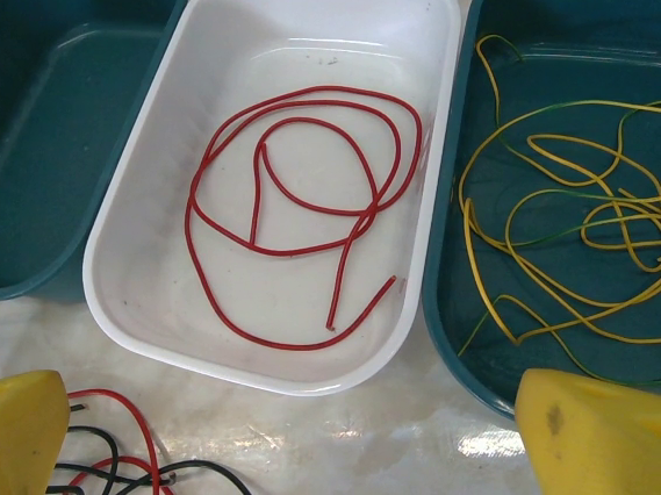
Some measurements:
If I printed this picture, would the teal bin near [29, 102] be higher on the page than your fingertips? Yep
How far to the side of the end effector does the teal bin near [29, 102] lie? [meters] 0.206 meters to the left
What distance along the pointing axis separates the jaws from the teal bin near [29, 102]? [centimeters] 29.7 centimeters
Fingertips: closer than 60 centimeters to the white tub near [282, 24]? Yep
